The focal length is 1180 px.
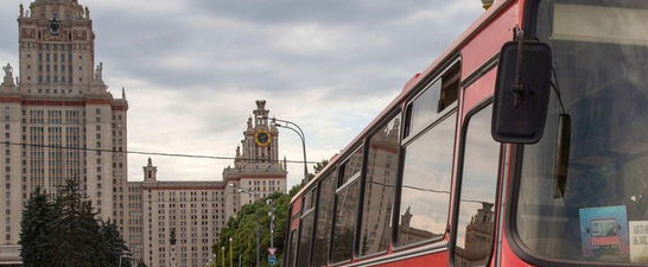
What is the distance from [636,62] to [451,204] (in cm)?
127

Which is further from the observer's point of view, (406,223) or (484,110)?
(406,223)

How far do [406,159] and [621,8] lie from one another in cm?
234

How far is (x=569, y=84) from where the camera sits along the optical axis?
5126 millimetres

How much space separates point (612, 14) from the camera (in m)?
5.21

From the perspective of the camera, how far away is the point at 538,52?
4756 mm

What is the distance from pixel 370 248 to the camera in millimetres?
8142

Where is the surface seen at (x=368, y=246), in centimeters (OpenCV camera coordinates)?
(31, 79, 827)

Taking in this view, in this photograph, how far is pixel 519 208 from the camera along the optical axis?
5.04 meters

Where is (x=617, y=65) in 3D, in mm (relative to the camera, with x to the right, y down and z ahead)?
(1288, -297, 5143)

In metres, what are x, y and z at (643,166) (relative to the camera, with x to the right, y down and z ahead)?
(1.36, 0.14, 4.98)

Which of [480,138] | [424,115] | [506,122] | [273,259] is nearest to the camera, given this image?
[506,122]

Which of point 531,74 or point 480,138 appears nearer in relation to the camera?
point 531,74

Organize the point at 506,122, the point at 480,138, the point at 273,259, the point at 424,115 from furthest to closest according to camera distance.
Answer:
the point at 273,259 > the point at 424,115 > the point at 480,138 > the point at 506,122

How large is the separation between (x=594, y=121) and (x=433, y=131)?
1650mm

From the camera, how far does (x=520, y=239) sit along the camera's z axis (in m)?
4.99

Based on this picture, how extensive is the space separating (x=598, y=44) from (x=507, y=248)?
1.00m

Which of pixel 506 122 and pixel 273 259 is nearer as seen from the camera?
pixel 506 122

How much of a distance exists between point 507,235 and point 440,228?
109 cm

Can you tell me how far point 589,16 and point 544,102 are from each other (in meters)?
0.70

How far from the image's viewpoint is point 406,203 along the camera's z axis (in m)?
7.11

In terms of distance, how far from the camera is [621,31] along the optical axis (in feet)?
17.0

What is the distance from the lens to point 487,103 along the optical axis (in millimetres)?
5438
